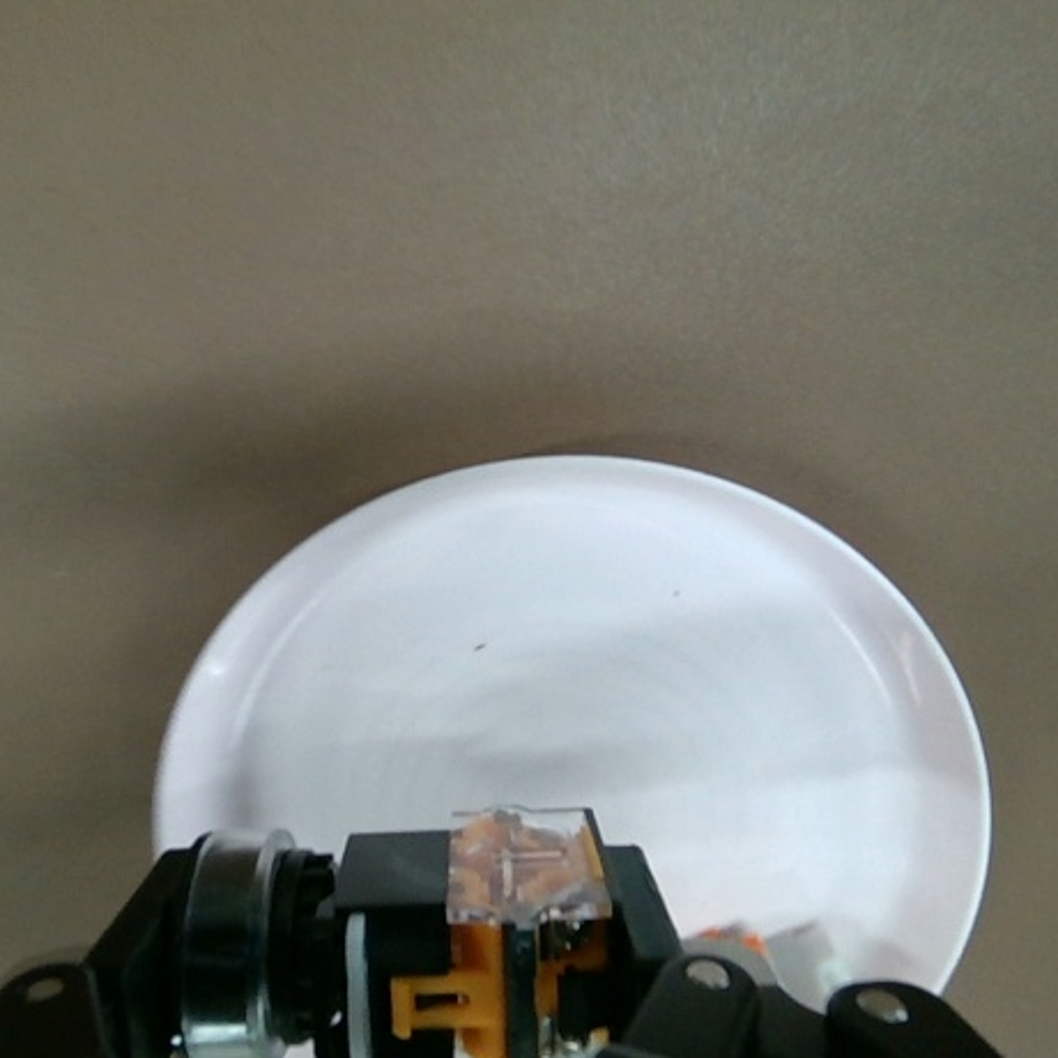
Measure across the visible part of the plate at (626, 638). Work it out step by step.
Physical size ≈ 16.7 cm
Edge pixels: (231, 612), (987, 795)
Size in pixels = √((987 − 231)² + (795 − 612)²) = 778 px
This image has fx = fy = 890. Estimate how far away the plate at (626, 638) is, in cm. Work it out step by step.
Depth = focal length × physical size / size in pixels = 890 × 16.7 / 778 = 19.1 cm
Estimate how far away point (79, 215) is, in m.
0.19
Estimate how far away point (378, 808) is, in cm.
21.2
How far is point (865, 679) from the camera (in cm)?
19.5
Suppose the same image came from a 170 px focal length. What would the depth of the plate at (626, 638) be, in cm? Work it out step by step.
Depth = focal length × physical size / size in pixels = 170 × 16.7 / 778 = 3.6 cm
